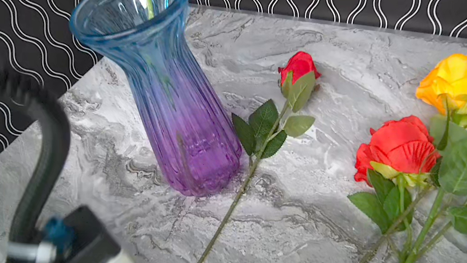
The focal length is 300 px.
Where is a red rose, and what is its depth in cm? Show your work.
Location: (401, 147)
Opposite edges: (388, 121), (398, 171)
Size in the image = sqrt((398 - 388)^2 + (171 - 121)^2) = 51 px
True size ≈ 5.0 cm
Depth = focal length * true size / size in the image = 300 * 5.0 / 51 = 29.4 cm
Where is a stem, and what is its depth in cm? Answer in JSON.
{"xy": [253, 168], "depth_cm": 38.9}
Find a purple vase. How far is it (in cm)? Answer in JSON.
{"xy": [187, 122], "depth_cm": 30.0}
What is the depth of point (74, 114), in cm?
54.2
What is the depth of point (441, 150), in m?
0.314
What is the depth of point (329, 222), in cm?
33.3
